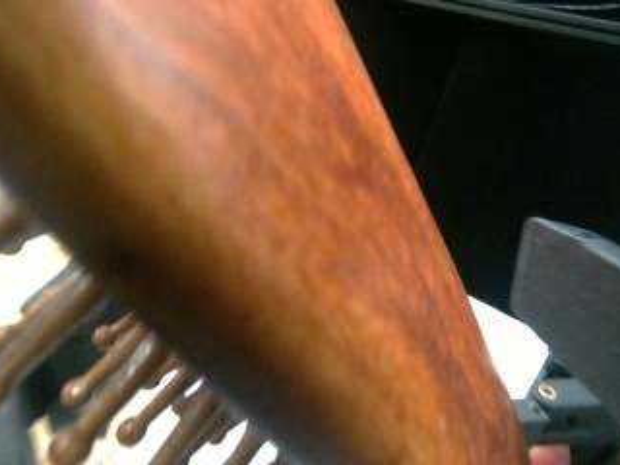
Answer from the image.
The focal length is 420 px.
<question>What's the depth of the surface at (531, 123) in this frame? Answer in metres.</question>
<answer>Looks like 1.081m.</answer>
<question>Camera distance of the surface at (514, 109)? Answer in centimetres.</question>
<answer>Roughly 108.0cm from the viewpoint.</answer>
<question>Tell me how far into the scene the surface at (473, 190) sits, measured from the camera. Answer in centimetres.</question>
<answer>Approximately 118.0cm.</answer>
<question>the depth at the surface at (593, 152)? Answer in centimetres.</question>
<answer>The camera is 106.6cm from the surface at (593, 152).</answer>
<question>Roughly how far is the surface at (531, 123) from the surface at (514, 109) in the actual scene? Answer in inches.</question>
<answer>Looks like 2.2in.</answer>
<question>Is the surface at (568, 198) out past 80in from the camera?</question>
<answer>no</answer>
